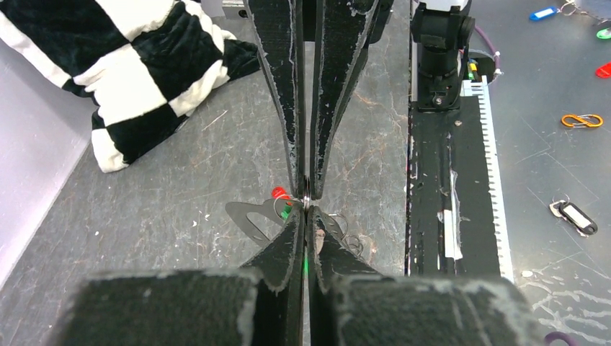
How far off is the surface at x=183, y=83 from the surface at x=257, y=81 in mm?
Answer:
Estimated: 157 mm.
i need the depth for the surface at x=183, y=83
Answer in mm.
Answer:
Estimated at 602 mm.
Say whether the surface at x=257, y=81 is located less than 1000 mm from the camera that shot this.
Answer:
Yes
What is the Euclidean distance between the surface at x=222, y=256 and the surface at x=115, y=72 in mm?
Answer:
389 mm
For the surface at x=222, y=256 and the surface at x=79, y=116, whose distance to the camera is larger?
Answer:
The surface at x=79, y=116 lies farther out.
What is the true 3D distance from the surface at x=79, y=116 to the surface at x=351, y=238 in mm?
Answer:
approx 695 mm
